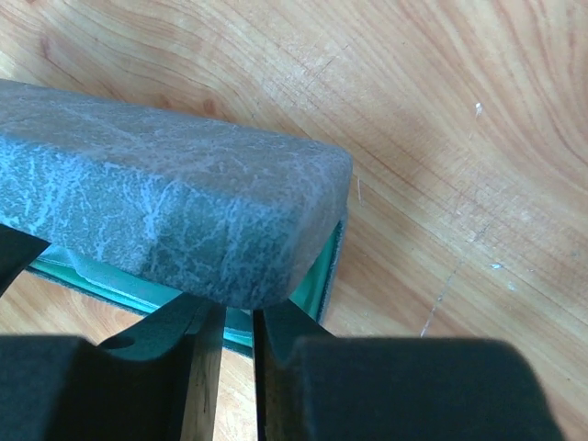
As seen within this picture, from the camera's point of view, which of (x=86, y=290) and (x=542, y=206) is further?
(x=86, y=290)

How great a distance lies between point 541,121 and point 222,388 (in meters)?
0.157

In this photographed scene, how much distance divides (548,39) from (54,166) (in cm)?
12.2

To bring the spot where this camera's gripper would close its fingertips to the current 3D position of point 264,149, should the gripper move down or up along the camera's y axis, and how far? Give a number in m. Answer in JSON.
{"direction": "up", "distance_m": 0.035}

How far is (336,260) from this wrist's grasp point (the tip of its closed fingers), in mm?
39

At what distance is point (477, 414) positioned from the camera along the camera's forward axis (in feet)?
0.103

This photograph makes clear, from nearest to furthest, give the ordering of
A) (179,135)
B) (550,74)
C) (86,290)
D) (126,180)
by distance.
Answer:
(126,180) → (179,135) → (550,74) → (86,290)

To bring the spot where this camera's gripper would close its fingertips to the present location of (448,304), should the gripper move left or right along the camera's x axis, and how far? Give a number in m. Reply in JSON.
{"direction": "right", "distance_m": 0.072}

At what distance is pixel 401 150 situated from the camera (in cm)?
12.6

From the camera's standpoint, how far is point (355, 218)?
0.450ft

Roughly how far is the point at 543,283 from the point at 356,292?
56 mm

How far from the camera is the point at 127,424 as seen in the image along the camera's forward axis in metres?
0.046

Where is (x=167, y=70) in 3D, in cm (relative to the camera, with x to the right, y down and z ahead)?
(-4.6, -5.5, 14.0)

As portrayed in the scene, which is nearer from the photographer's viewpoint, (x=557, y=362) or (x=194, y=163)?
(x=194, y=163)

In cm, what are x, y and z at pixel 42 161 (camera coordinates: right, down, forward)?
(-4.2, -1.0, 6.2)

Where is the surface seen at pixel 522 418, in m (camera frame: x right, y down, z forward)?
(0.017, 0.015, 0.032)

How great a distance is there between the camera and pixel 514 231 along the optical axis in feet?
0.409

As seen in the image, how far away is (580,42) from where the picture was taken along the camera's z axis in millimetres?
107

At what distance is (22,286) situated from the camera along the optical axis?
7.81 inches

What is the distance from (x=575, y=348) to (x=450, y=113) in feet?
0.269

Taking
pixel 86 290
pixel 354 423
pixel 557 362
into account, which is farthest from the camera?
pixel 86 290

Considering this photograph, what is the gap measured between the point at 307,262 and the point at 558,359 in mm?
108

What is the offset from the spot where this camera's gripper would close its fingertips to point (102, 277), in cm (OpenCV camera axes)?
(-6.3, 0.7, 1.9)

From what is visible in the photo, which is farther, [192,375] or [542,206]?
[542,206]

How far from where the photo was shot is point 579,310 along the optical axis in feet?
0.415

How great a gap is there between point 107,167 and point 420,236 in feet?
0.334

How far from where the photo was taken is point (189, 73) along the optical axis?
13.8 cm
